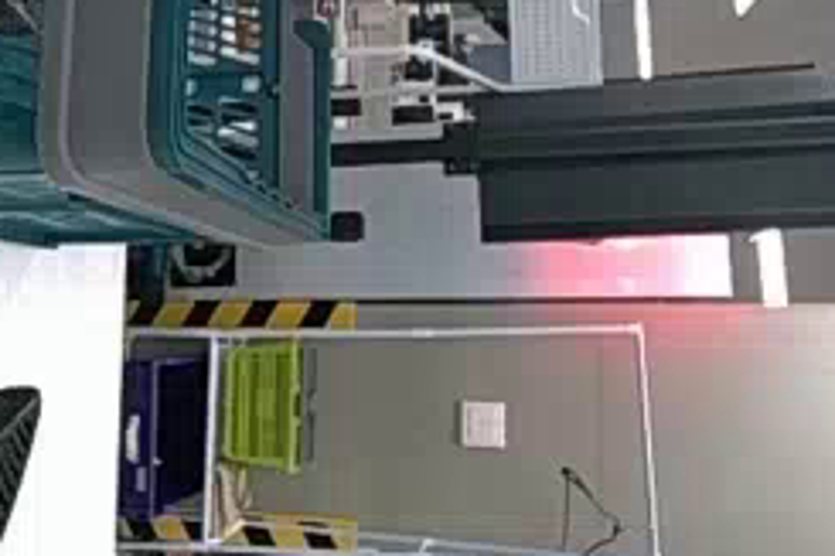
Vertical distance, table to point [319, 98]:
23.2 cm
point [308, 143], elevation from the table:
22.6 cm
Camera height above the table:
36.3 cm
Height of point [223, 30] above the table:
14.6 cm
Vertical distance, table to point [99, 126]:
21.4 cm
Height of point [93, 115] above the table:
21.1 cm
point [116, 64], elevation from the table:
21.9 cm
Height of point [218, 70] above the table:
14.8 cm
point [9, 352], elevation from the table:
0.0 cm
